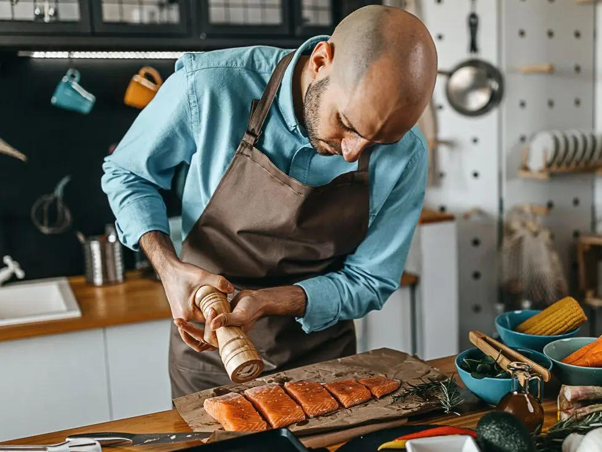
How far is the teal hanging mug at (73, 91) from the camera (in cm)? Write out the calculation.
Edge pixels: (77, 69), (58, 107)
Real span ≈ 16.5 cm
Span in the image = sqrt((77 - 58)^2 + (107 - 69)^2) = 42 px
Focal length ≈ 680 px
Depth = focal length * real span / span in the image = 680 * 16.5 / 42 = 267.1 cm
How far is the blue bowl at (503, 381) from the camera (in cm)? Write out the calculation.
Edge pixels: (455, 364), (552, 365)
Real span ≈ 18.0 cm
Span in the image = sqrt((552 - 455)^2 + (365 - 364)^2) = 97 px
Depth = focal length * real span / span in the image = 680 * 18.0 / 97 = 126.2 cm
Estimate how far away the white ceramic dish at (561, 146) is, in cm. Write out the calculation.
Edge pixels: (561, 131), (559, 166)
Real span ≈ 16.3 cm
Span in the image = sqrt((561 - 559)^2 + (166 - 131)^2) = 35 px
Depth = focal length * real span / span in the image = 680 * 16.3 / 35 = 316.7 cm
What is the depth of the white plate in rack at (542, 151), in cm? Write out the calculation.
Edge pixels: (544, 131), (538, 171)
Real span ≈ 18.5 cm
Span in the image = sqrt((544 - 538)^2 + (171 - 131)^2) = 40 px
Depth = focal length * real span / span in the image = 680 * 18.5 / 40 = 314.5 cm
